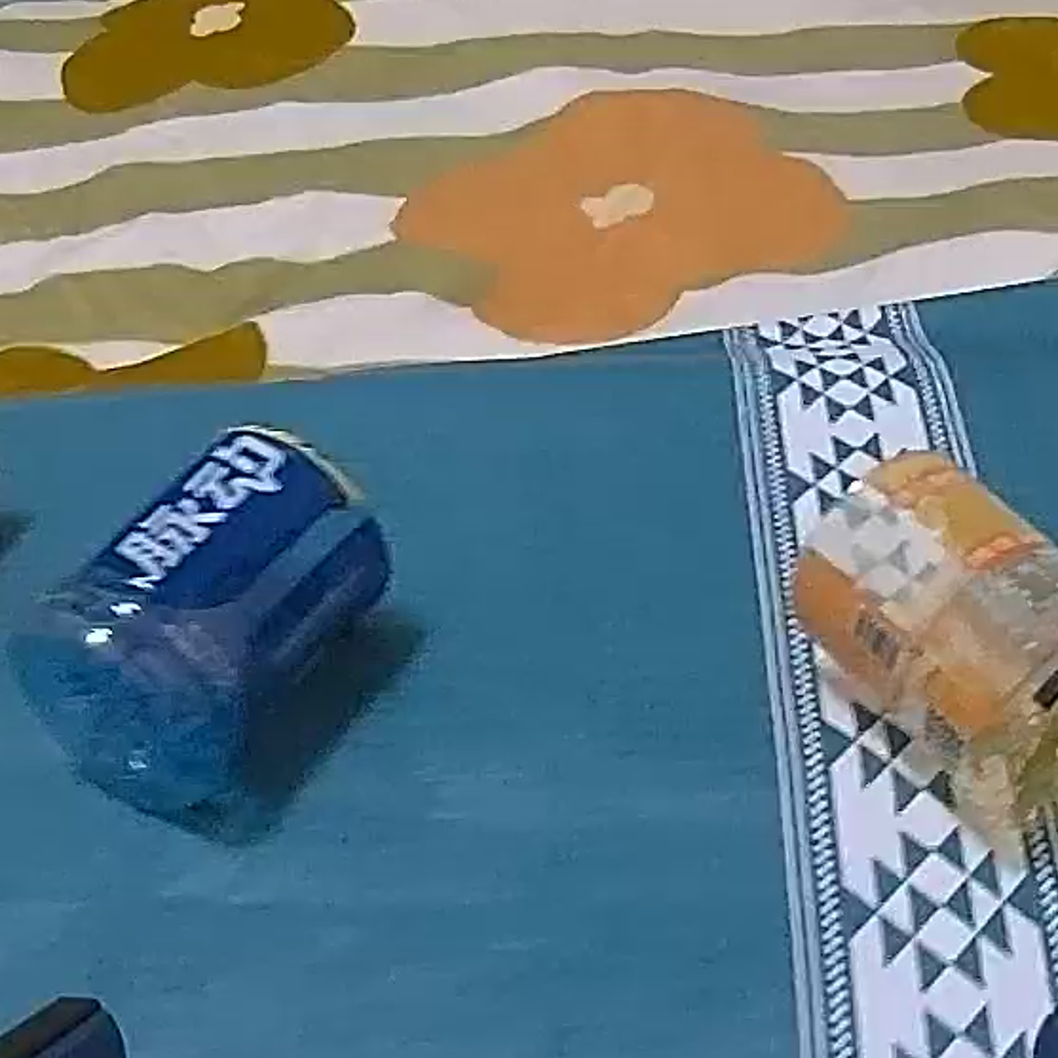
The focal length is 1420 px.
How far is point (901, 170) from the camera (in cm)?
88.1
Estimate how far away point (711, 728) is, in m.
0.37
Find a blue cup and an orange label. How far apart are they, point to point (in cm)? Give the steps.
Blue cup: pixel (207, 642), depth ≈ 32.9 cm
Orange label: pixel (986, 642), depth ≈ 30.7 cm
Offset across the image ≈ 17.8 cm
Depth offset = 32.9 - 30.7 = 2.2 cm
Distance = √(offset across the image² + depth offset²) = √(17.8² + 2.2²) = 17.9 cm
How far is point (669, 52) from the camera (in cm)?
101.2
